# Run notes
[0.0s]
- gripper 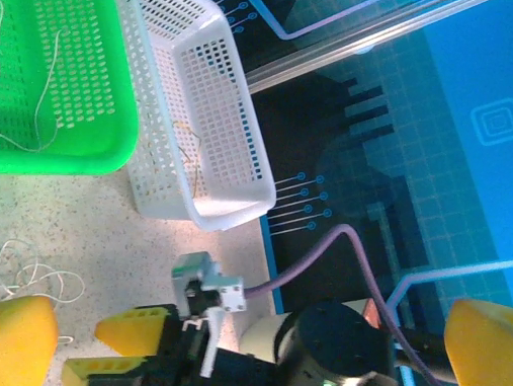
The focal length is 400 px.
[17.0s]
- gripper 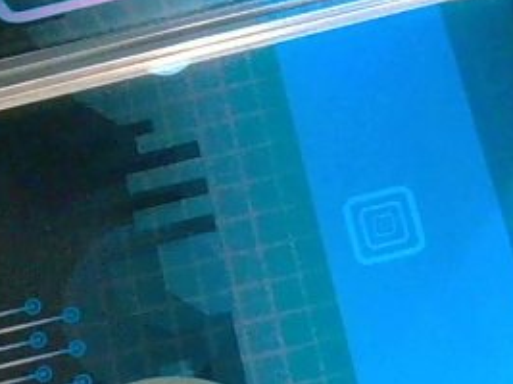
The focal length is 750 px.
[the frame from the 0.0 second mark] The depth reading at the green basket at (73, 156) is 30.7 centimeters.
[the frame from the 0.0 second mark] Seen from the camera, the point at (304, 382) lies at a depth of 25.2 centimeters.
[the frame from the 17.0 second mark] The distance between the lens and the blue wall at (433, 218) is 78.1 centimeters.
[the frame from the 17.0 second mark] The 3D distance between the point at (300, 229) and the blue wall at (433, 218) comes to 14.0 centimeters.
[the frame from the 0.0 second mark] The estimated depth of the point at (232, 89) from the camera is 65.3 centimeters.
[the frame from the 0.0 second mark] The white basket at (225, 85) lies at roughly 65.5 centimeters from the camera.
